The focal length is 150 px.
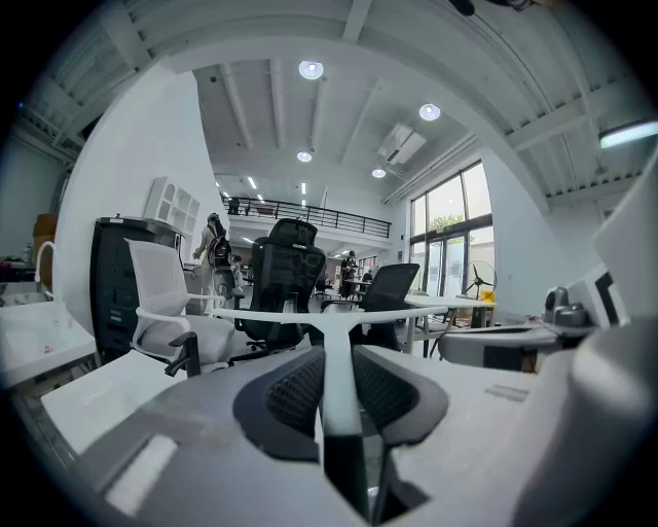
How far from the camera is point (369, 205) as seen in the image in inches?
238.62

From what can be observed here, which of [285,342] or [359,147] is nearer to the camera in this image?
[285,342]

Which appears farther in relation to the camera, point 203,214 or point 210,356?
point 203,214

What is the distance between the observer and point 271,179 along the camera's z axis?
5719 millimetres

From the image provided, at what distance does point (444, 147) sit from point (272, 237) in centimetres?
484.7

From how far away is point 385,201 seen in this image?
5821 millimetres

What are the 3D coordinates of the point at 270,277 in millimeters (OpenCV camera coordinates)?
(-366, 65, 894)

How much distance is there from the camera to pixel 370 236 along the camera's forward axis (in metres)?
5.88

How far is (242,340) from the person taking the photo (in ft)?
4.64

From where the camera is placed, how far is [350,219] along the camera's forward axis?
5909mm

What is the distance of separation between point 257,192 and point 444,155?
7127 mm

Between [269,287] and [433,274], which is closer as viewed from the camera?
[269,287]

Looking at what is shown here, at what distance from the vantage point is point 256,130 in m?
3.99

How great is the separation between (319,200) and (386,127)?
4006mm

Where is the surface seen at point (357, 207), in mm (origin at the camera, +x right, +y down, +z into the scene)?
(1034, -2412, 6035)

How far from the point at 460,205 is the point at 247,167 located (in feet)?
24.85

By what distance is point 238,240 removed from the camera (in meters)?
5.63
